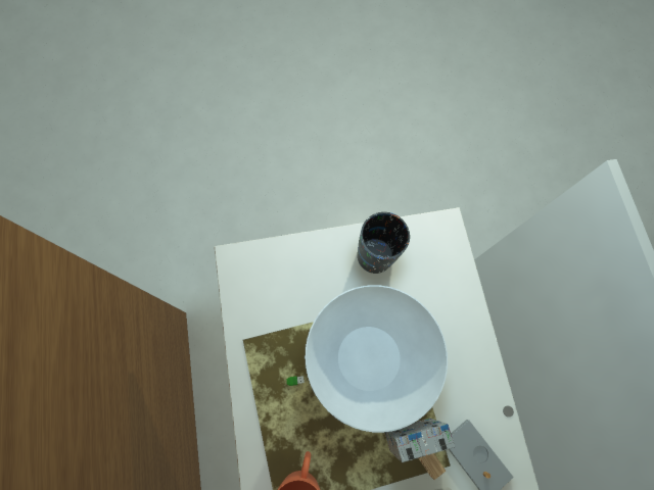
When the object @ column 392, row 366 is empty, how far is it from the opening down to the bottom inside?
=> 0.10 meters
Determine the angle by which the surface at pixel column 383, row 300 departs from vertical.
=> 27 deg
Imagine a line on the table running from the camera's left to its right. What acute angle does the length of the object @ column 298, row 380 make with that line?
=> 8 deg
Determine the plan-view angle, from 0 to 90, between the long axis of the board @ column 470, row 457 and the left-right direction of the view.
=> 53 deg
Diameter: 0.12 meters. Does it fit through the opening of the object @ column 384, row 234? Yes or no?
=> no
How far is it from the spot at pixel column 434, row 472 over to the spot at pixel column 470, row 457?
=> 0.07 meters
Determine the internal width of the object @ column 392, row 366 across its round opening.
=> 0.23 meters
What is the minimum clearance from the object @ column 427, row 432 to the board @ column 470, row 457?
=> 0.01 meters
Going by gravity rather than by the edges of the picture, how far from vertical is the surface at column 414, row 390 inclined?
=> 31 deg
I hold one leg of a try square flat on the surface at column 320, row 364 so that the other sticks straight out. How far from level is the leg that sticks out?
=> 30 deg
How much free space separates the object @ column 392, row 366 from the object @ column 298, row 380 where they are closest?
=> 0.05 meters
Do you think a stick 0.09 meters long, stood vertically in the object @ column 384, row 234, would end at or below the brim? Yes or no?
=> yes
